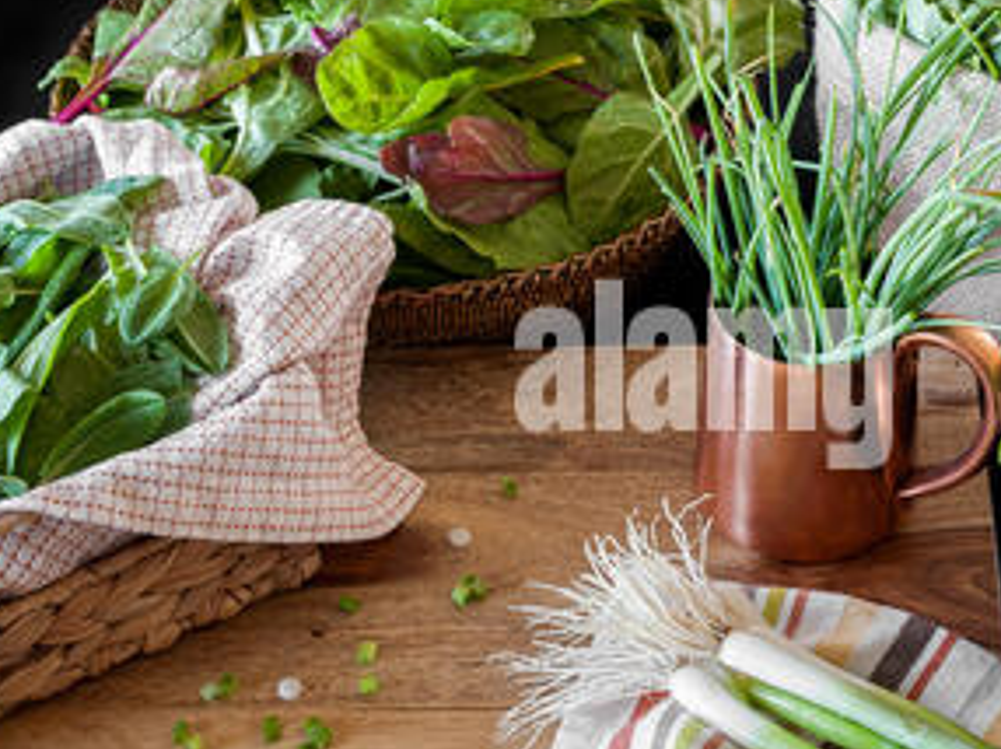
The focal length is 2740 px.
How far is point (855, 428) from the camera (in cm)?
110.0
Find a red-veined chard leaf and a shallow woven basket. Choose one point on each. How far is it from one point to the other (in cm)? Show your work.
Red-veined chard leaf: pixel (183, 8), depth ≈ 129.2 cm
Shallow woven basket: pixel (456, 299), depth ≈ 122.4 cm
Offset in the image plane ≈ 19.4 cm
Depth offset = 129.2 - 122.4 = 6.8 cm
Distance = √(offset in the image plane² + depth offset²) = √(19.4² + 6.8²) = 20.6 cm
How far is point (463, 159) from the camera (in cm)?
121.3
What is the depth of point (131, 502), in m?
1.04
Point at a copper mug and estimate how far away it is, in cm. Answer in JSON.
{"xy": [827, 446], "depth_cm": 110.3}
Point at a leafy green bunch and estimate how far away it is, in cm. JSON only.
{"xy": [859, 201], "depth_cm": 111.0}
